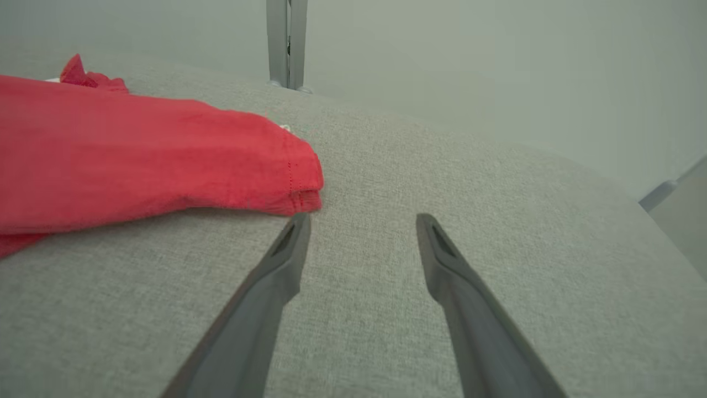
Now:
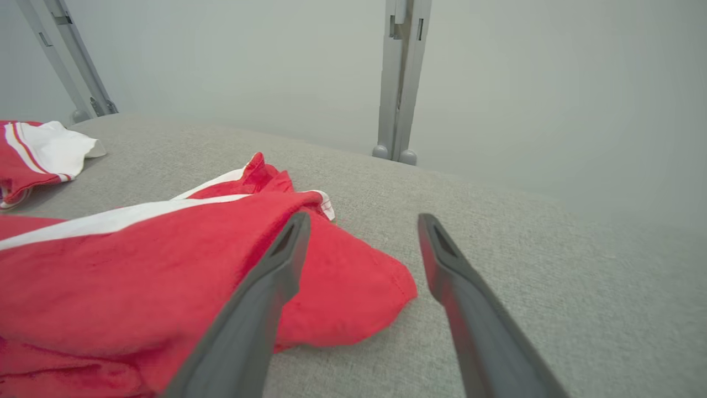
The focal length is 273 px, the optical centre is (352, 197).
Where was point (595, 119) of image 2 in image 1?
[469, 57]
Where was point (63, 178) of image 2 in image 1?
out of view
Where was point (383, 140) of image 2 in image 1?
[275, 79]
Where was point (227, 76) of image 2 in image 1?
out of view
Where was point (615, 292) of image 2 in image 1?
[447, 184]
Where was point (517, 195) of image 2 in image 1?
[383, 112]
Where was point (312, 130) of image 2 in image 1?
[194, 62]
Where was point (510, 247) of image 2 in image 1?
[362, 151]
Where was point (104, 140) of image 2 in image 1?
out of view
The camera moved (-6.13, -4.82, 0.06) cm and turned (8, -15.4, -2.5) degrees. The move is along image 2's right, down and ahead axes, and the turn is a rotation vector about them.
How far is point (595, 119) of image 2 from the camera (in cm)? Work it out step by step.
Same point in image 1: (469, 57)
Lens distortion: too large to triangulate
Depth by eye ≈ 47.1 cm
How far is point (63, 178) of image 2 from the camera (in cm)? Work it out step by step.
Same point in image 1: out of view, so can't triangulate
Depth by eye ≈ 28.4 cm
